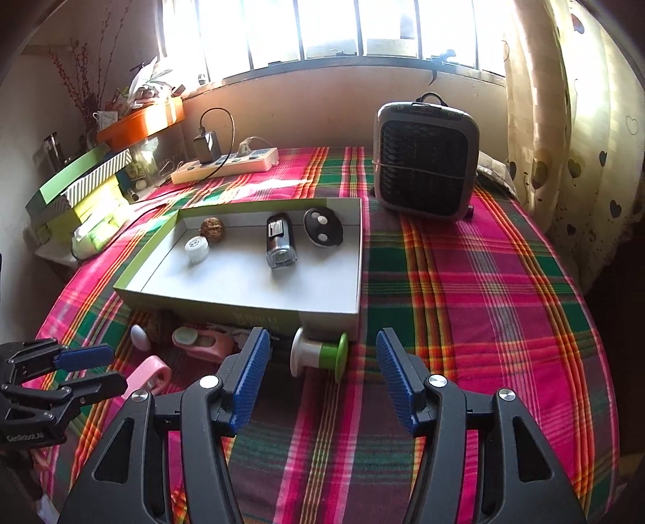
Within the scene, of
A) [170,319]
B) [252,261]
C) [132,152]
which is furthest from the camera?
[132,152]

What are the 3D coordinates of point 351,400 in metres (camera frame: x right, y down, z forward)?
(0.020, 0.083, 0.143)

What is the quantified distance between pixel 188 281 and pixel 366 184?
28.1 centimetres

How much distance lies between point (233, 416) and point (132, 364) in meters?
0.181

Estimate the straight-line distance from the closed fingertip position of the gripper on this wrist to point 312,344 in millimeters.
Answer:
19

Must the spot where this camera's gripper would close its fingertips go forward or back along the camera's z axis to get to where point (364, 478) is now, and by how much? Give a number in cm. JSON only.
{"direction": "back", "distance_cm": 2.5}

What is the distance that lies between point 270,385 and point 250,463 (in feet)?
0.190

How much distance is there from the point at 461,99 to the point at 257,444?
68.0cm

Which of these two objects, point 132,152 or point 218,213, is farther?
point 132,152

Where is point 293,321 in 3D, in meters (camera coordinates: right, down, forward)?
(-0.018, 0.034, 0.163)

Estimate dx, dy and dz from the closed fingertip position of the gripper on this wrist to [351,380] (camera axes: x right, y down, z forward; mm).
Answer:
(19, 37, 24)

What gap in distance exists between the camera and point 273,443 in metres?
0.125

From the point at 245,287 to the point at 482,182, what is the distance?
414mm

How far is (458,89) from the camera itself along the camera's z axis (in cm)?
38.6

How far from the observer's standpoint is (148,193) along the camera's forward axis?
1.628 feet

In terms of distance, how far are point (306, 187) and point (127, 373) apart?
1.090 ft

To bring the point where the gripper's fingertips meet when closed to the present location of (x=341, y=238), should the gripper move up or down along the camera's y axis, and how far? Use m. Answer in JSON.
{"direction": "up", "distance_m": 0.069}

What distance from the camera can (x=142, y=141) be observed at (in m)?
0.447

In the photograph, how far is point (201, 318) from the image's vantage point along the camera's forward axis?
0.602ft

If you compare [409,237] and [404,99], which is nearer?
[409,237]

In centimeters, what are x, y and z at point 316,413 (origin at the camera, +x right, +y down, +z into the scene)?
(-0.2, 9.1, 13.9)

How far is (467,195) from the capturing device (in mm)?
223

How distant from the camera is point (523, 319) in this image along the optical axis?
0.161 meters

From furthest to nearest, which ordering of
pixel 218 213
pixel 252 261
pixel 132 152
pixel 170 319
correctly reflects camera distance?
pixel 132 152 → pixel 218 213 → pixel 252 261 → pixel 170 319

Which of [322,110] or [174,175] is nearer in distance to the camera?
[174,175]

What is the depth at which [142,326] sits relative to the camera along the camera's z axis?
0.197 meters

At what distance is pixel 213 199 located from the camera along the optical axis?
1.228ft
